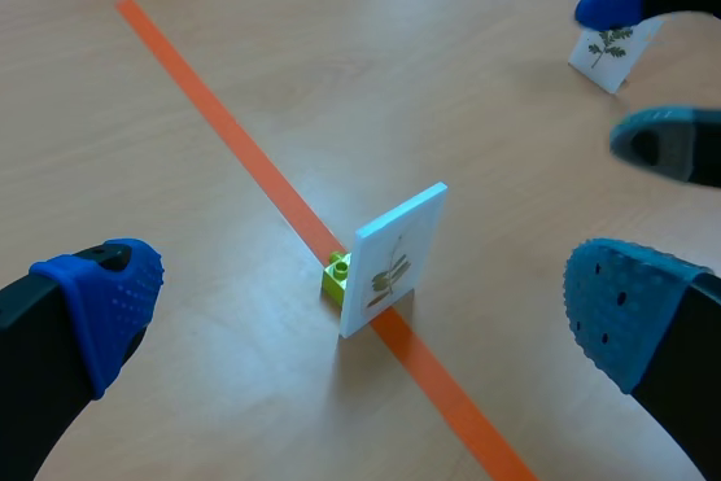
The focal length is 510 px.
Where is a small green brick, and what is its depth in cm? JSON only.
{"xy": [336, 276], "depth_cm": 30.4}
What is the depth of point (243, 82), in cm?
41.4
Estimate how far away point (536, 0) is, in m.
0.522
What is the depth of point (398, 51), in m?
0.454
